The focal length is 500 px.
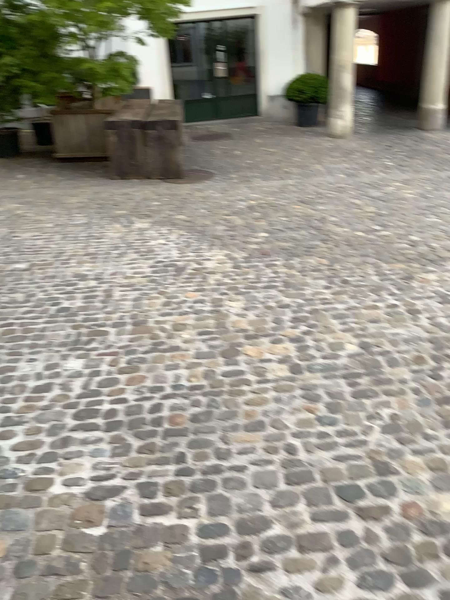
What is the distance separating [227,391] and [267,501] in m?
0.69

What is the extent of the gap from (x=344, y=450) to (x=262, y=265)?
1994 millimetres

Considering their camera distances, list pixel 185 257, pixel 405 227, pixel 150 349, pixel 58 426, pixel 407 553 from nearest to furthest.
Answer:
pixel 407 553 < pixel 58 426 < pixel 150 349 < pixel 185 257 < pixel 405 227

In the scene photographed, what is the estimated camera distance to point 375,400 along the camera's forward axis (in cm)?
231

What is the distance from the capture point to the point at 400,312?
309cm

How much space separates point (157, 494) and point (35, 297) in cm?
203

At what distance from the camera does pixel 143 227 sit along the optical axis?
4.75 m

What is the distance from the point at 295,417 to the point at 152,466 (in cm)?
66

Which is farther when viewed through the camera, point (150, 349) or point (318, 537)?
point (150, 349)

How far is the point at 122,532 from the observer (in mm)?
1732

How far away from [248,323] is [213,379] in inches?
23.6

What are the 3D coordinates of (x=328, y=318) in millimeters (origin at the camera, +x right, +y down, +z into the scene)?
(619, 124, 3031)

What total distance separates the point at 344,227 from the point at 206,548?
11.2ft

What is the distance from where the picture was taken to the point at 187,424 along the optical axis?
7.29ft

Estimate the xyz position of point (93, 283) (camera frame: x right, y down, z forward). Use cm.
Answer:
(-96, -11, 362)

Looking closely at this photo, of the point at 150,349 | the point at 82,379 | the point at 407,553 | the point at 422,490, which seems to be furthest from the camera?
the point at 150,349

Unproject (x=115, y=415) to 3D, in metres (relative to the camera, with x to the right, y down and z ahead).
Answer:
(-0.51, 0.53, 2.29)

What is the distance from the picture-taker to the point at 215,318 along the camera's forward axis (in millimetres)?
3088

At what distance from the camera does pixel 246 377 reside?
8.28ft

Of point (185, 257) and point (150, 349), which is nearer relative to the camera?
point (150, 349)

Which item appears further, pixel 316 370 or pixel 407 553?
pixel 316 370

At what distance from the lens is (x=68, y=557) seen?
1.65 m

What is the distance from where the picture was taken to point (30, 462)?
2047 millimetres
